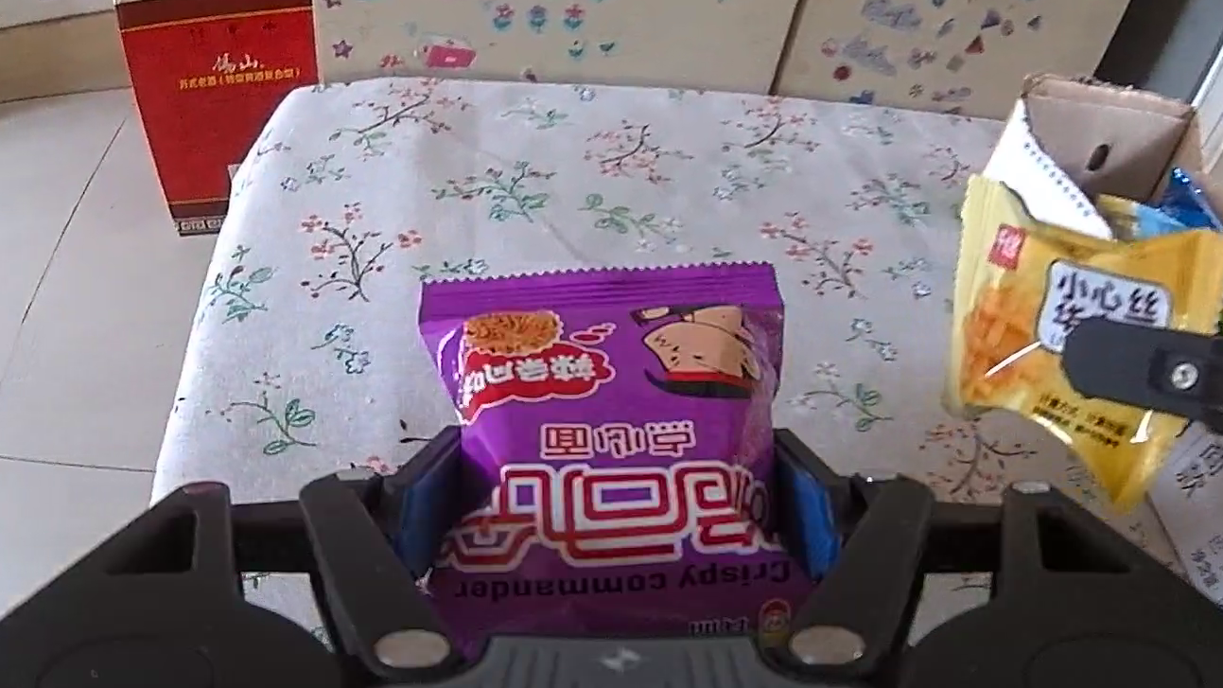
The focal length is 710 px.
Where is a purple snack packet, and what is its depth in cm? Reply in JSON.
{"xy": [609, 397], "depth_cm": 12.8}
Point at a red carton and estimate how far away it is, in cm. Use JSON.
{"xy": [215, 12], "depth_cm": 47.7}
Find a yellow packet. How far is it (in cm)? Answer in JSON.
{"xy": [1024, 282], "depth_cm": 15.8}
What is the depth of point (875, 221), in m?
0.33
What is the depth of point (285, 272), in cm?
25.1
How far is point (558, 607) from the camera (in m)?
0.10
